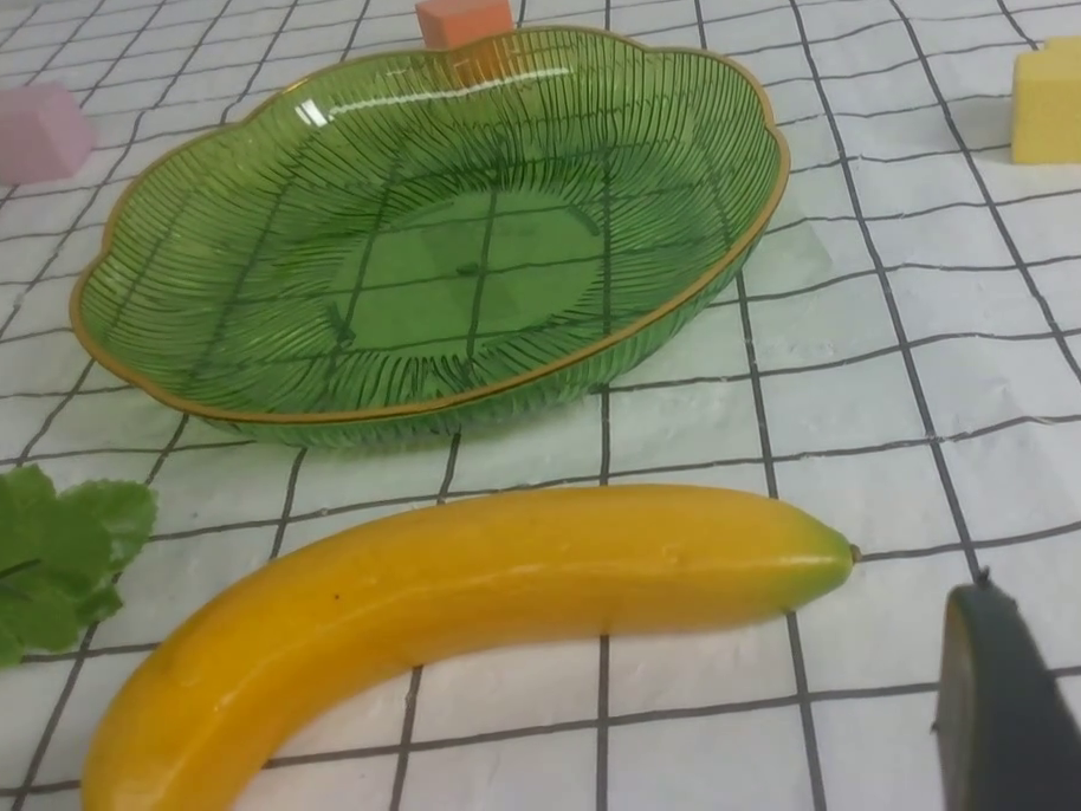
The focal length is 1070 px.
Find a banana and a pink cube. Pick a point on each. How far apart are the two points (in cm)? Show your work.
Banana: pixel (548, 564), depth ≈ 25.3 cm
Pink cube: pixel (33, 132), depth ≈ 50.1 cm
Difference in the image plane ≈ 31.5 cm
Depth difference = 50.1 - 25.3 = 24.8 cm
Total distance = sqrt(difference in the image plane^2 + depth difference^2) = sqrt(31.5^2 + 24.8^2) = 40.1 cm
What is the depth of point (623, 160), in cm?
44.6
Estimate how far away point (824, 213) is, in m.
0.407
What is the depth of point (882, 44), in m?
0.506
